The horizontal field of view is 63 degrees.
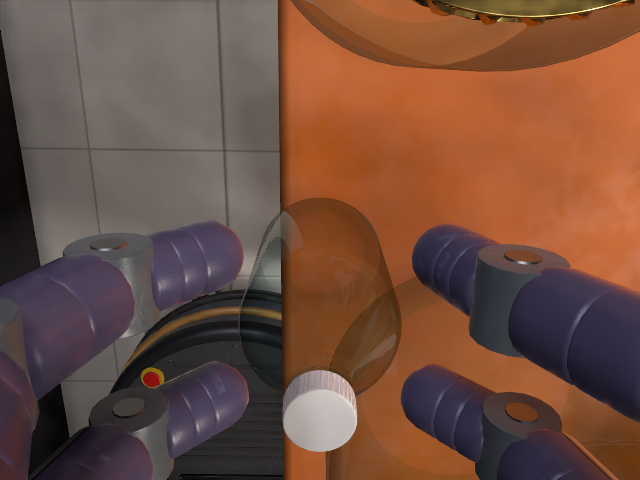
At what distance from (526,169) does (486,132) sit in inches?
1.79

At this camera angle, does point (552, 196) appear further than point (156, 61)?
No

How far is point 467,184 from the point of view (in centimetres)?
42.5

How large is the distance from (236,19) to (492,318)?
109.4 centimetres

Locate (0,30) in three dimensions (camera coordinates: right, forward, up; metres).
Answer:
(-0.660, 1.086, 0.433)

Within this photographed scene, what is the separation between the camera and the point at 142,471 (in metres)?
0.12

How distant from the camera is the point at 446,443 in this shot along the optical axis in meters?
0.14

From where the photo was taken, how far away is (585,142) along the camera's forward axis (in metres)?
0.41

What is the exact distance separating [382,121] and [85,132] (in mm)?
944

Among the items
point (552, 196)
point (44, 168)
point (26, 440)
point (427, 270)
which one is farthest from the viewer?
point (44, 168)

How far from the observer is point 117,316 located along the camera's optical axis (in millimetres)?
108

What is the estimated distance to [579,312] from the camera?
0.316 feet

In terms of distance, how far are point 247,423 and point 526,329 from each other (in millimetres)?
1062

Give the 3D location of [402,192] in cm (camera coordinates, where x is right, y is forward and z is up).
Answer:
(6.7, 42.7, 3.9)

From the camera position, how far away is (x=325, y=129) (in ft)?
1.35

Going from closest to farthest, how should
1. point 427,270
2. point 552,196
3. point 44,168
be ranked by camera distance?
point 427,270
point 552,196
point 44,168

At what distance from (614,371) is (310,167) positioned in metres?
0.35

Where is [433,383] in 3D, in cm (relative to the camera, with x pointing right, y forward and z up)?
(3.2, 14.8, -4.1)

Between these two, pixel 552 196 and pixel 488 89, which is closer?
pixel 488 89

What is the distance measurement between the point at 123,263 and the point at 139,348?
3.584 feet

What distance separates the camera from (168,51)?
109.9 centimetres

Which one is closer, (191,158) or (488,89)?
(488,89)

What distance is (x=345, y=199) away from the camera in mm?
429
